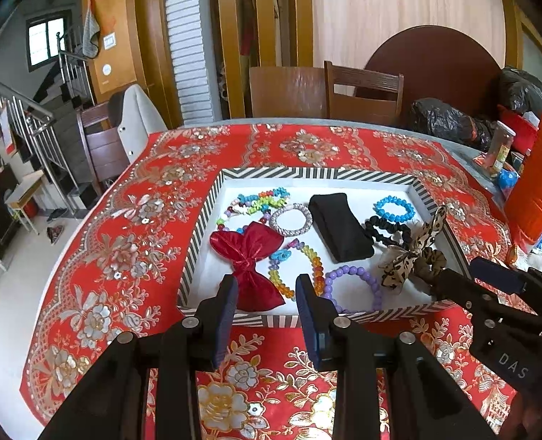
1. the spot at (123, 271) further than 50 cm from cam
nope
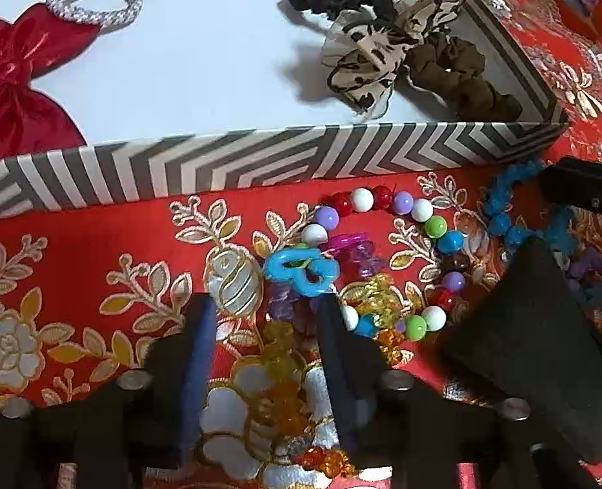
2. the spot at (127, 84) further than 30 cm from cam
nope
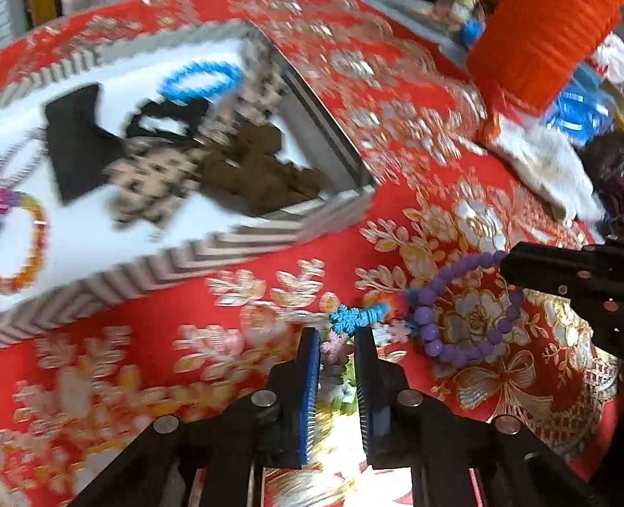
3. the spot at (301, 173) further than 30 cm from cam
nope
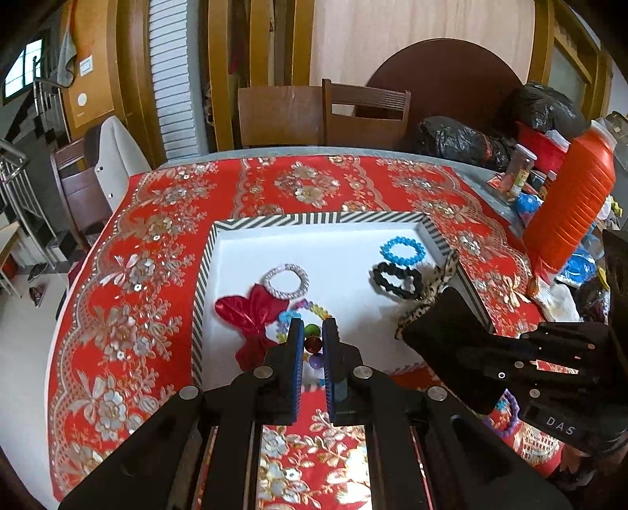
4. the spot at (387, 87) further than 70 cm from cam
yep
